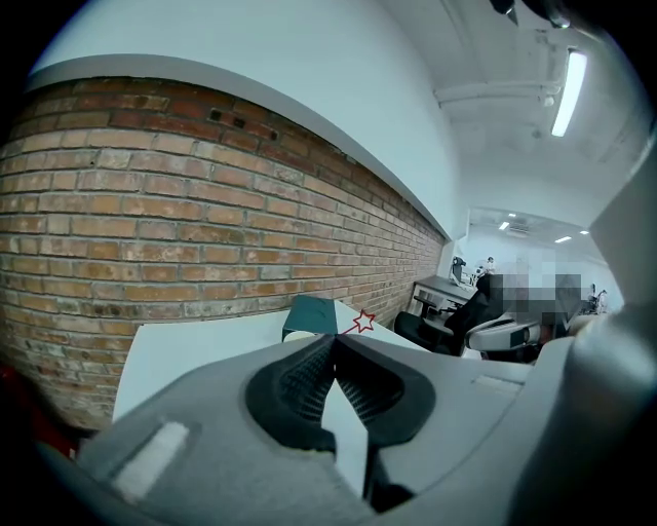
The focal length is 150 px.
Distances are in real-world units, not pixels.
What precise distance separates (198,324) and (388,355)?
0.553m

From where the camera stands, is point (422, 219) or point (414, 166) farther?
point (422, 219)

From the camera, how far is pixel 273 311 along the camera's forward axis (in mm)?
564

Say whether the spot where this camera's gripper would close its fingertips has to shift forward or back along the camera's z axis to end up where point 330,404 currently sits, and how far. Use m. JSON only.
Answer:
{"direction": "forward", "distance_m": 0.140}

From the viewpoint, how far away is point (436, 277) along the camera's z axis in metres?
2.163

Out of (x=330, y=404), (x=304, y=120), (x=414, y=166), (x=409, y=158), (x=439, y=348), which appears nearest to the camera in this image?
(x=330, y=404)

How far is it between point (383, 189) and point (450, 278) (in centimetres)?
239.3

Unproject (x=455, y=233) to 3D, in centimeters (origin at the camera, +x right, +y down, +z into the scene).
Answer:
(219.7, -48.2, 226.6)

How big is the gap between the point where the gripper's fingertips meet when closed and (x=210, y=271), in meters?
0.461

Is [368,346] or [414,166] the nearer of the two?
[368,346]

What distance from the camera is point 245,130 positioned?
353mm

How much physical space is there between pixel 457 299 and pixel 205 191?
77.11 inches

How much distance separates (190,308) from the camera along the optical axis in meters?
0.367

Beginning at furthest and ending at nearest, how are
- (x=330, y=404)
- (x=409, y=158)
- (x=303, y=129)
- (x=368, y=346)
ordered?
(x=409, y=158), (x=303, y=129), (x=330, y=404), (x=368, y=346)

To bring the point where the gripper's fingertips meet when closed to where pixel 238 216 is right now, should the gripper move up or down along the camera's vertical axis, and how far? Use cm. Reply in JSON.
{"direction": "up", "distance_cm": 18.8}

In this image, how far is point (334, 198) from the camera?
0.636m

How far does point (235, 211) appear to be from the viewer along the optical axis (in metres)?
0.407

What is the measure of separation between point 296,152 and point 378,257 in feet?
2.459

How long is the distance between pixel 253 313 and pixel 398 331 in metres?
1.100

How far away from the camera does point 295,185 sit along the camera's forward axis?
0.511 metres

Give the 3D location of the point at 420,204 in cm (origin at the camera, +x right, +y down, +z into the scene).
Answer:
(65.9, -41.0, 100.1)

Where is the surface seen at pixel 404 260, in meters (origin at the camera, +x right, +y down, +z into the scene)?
(0.660, -0.006, 1.285)

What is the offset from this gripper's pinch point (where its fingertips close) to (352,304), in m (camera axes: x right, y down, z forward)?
(0.128, 0.207, 0.791)

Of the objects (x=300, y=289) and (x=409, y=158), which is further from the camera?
(x=409, y=158)

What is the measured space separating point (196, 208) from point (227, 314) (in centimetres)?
34.5

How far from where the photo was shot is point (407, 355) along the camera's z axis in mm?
65

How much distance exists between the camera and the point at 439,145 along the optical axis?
3.641 ft
